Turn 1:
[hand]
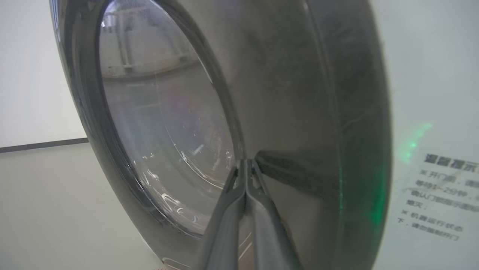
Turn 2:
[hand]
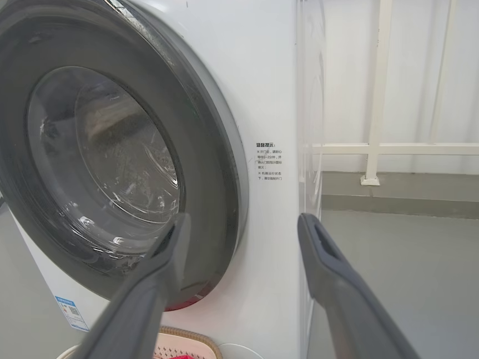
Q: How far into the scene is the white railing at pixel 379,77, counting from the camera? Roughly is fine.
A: 81cm
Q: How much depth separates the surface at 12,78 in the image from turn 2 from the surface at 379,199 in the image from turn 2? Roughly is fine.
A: 60cm
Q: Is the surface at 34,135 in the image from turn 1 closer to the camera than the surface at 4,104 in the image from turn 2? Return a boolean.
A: false
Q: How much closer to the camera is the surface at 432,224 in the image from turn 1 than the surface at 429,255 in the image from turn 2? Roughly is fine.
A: 70cm
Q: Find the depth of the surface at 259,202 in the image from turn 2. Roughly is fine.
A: 32cm
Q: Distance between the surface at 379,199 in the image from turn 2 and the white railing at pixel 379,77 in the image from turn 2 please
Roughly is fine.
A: 40cm
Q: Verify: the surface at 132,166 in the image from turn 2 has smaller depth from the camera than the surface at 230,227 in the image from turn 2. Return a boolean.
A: false
